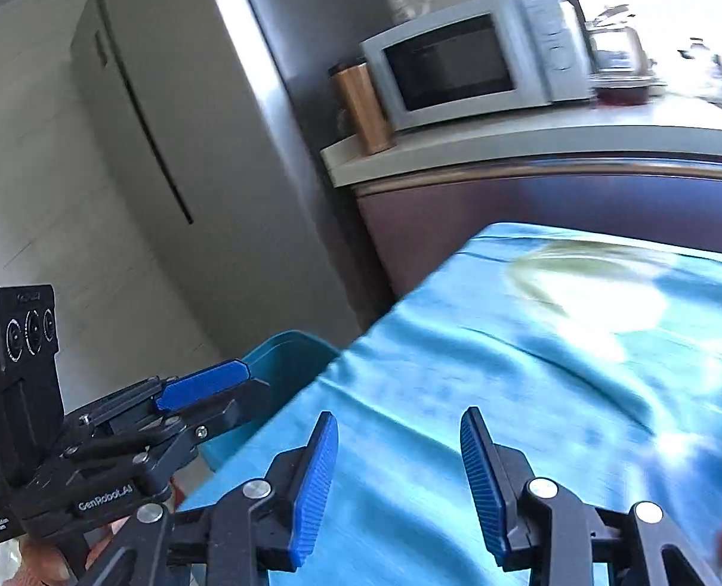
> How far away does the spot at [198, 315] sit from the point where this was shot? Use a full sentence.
The spot at [198, 315] has a depth from the camera of 1.414 m.
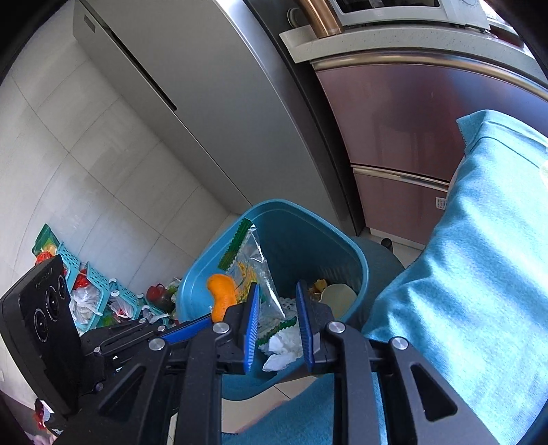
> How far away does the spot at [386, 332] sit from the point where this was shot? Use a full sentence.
The spot at [386, 332] has a depth from the camera of 0.085 m.
